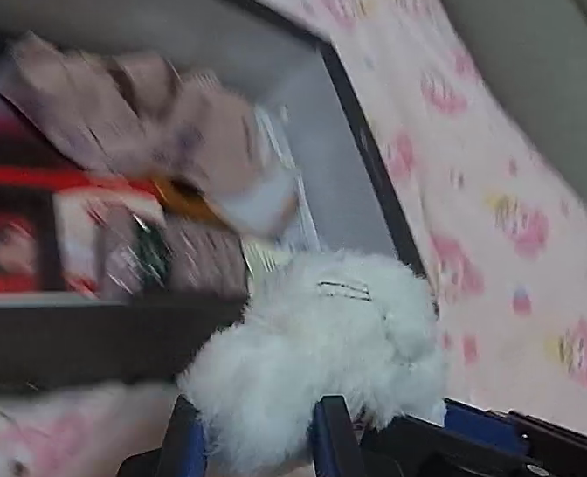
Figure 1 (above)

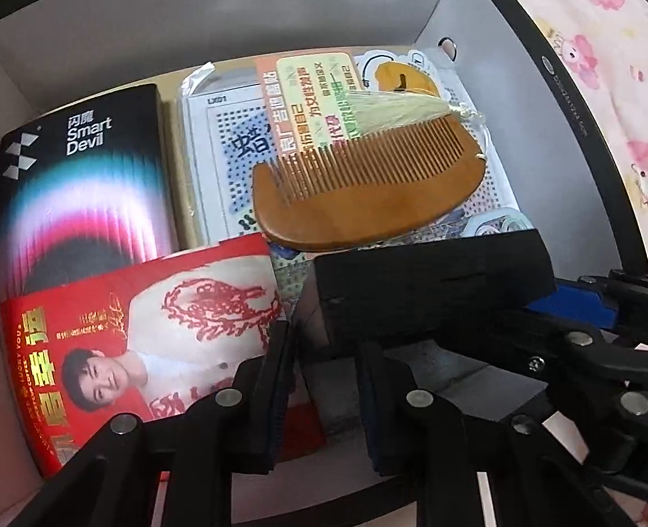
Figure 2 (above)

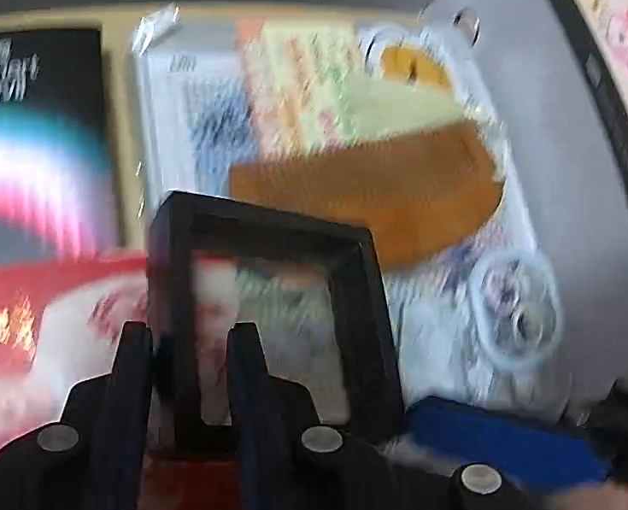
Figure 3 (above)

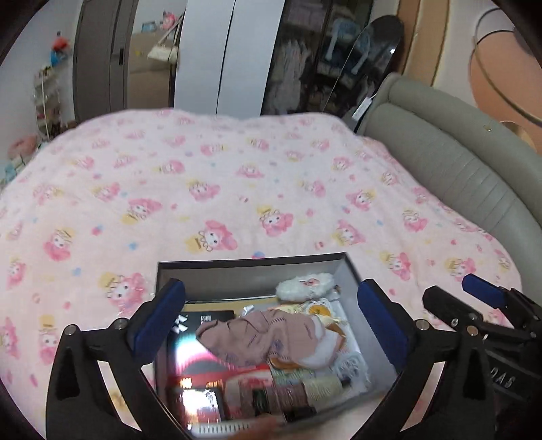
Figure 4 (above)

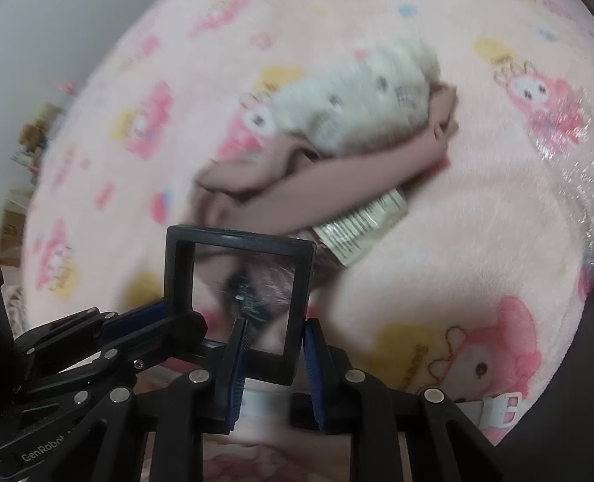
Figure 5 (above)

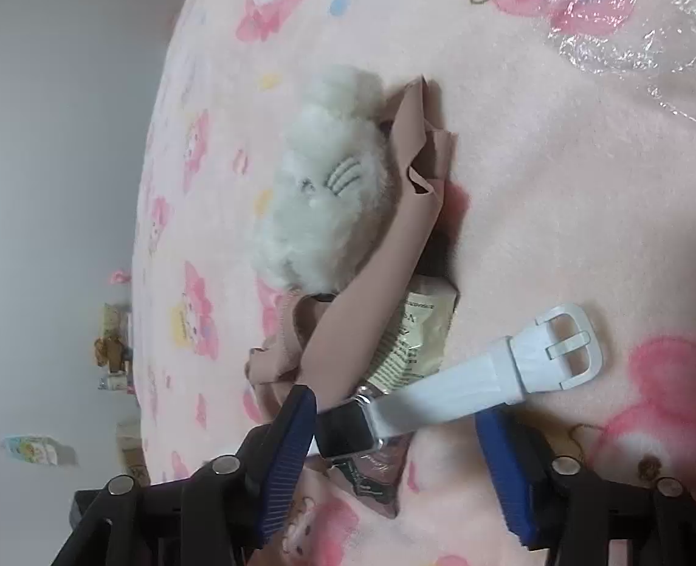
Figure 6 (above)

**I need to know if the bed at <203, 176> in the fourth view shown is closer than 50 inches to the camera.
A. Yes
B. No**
A. Yes

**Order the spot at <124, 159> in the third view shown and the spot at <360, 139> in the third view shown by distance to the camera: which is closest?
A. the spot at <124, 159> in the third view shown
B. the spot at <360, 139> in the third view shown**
A. the spot at <124, 159> in the third view shown

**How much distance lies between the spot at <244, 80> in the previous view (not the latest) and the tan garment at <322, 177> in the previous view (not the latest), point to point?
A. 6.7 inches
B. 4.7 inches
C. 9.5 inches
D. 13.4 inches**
B. 4.7 inches

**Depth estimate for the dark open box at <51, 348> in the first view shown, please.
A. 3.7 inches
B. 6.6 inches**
B. 6.6 inches

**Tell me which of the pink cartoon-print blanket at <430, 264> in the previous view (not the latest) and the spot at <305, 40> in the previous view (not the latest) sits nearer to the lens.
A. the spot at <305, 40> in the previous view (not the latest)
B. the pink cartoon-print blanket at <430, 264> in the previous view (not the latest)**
B. the pink cartoon-print blanket at <430, 264> in the previous view (not the latest)

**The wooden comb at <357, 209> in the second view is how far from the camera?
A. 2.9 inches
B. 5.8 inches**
B. 5.8 inches

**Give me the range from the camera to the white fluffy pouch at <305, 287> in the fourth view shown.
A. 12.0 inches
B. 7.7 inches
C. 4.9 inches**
A. 12.0 inches

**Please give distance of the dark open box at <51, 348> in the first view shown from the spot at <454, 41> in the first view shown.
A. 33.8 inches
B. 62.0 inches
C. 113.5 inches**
A. 33.8 inches

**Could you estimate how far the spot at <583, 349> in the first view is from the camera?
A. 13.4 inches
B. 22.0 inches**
B. 22.0 inches

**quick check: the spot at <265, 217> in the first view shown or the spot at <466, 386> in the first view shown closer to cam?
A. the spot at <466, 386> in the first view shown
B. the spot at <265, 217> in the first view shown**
B. the spot at <265, 217> in the first view shown

